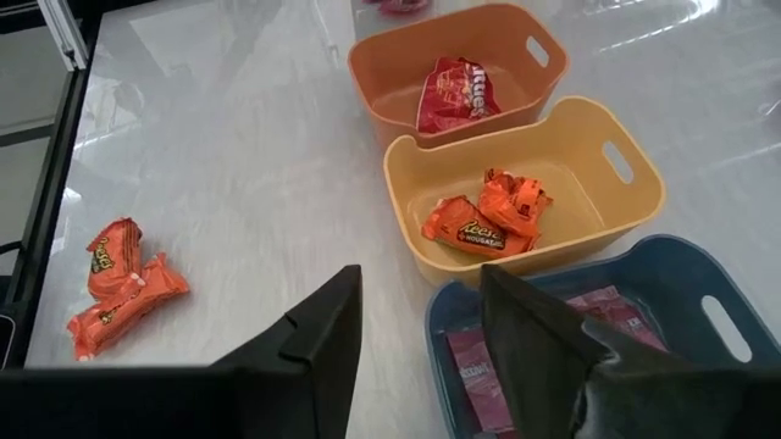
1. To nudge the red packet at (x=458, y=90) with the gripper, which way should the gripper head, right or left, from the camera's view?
right
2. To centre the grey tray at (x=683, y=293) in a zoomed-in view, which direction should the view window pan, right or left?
right
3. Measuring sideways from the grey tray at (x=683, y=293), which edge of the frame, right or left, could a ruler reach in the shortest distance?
right
